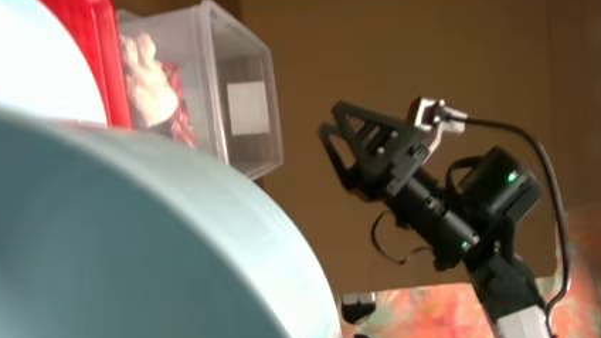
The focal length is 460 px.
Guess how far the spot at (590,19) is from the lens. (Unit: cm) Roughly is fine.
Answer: 92 centimetres
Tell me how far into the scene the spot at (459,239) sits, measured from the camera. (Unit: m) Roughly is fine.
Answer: 0.46 metres
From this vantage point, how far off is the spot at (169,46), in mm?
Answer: 451 millimetres
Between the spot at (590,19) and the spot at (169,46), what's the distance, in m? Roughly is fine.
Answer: 0.88 metres
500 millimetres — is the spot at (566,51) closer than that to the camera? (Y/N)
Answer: N
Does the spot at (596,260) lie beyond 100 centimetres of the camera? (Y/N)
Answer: Y
